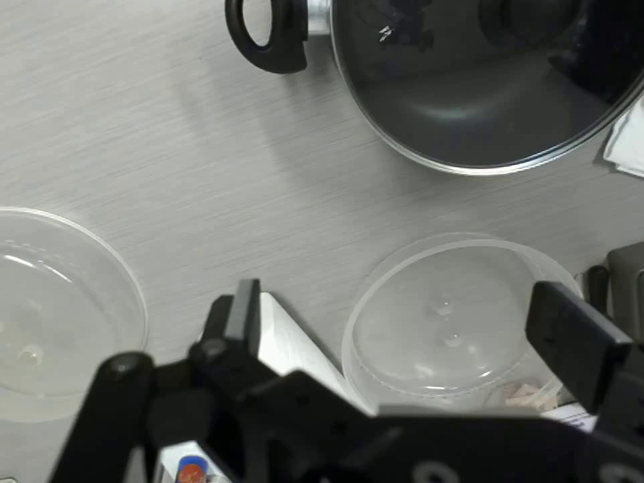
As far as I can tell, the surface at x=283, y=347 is 0.493 m from the camera.
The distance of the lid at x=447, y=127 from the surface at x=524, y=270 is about 0.198 m.
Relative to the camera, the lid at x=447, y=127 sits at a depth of 0.460 m.
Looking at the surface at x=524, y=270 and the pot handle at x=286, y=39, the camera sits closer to the pot handle at x=286, y=39.
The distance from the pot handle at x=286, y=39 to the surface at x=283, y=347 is 0.289 m.
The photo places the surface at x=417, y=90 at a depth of 0.458 m.
